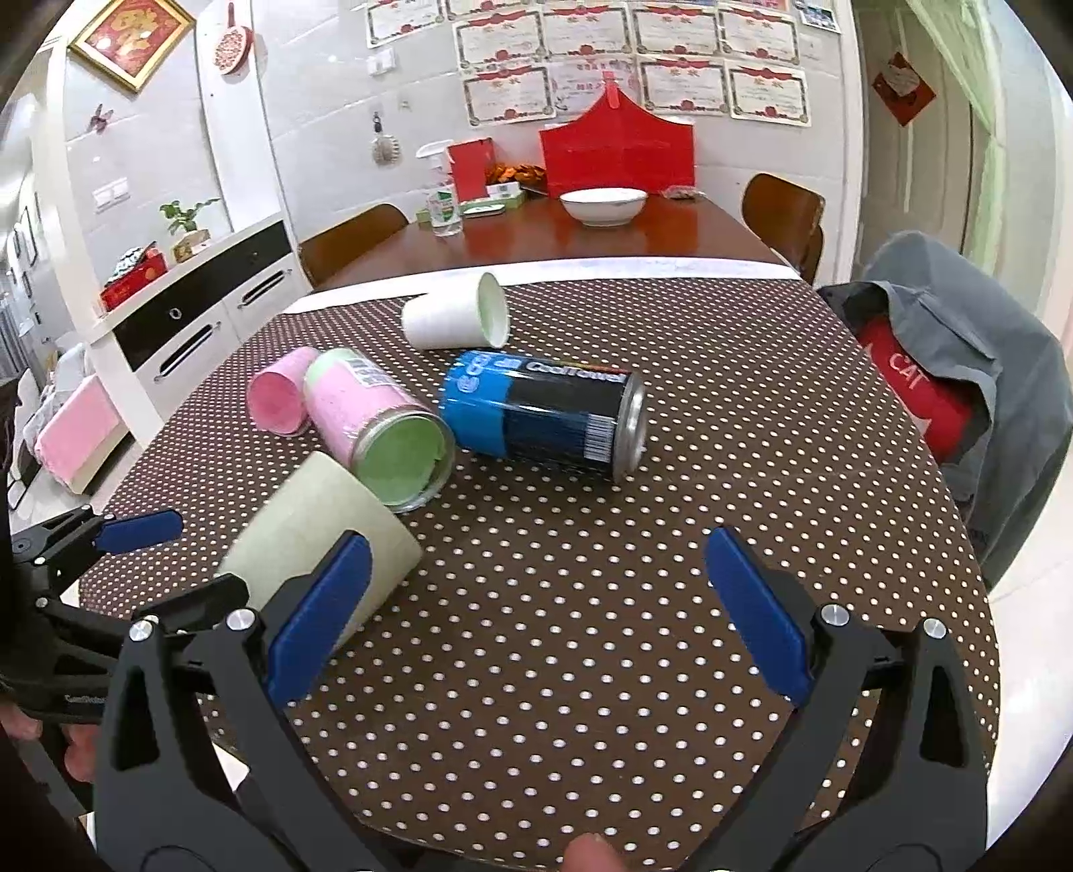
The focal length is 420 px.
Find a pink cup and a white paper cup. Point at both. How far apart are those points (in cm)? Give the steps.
Pink cup: pixel (273, 401), depth ≈ 32.8 cm
White paper cup: pixel (475, 316), depth ≈ 35.2 cm
Offset in the image plane ≈ 20.4 cm
Depth offset = 35.2 - 32.8 = 2.4 cm
Distance = sqrt(offset in the image plane^2 + depth offset^2) = sqrt(20.4^2 + 2.4^2) = 20.5 cm
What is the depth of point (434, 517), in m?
0.25
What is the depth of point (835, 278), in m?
1.19
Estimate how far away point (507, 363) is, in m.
0.25
